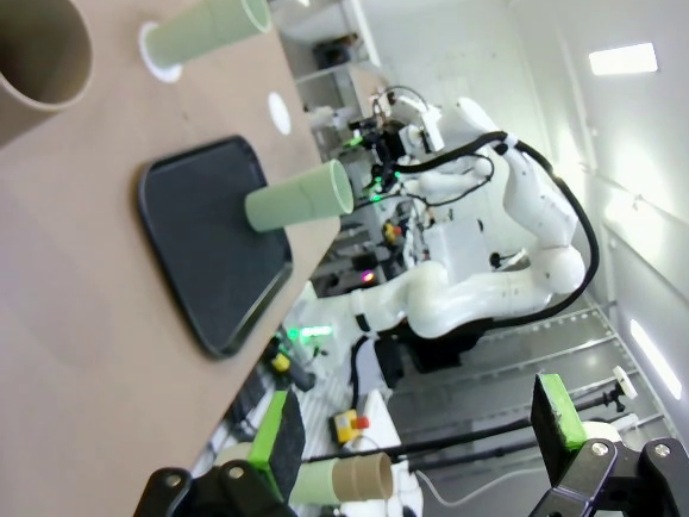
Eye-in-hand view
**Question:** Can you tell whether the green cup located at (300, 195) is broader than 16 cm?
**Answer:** No.

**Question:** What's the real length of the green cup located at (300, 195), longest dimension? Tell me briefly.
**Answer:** Around 17.6 cm, longest side.

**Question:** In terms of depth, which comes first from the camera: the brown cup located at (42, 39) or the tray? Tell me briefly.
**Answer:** Looks like the brown cup.

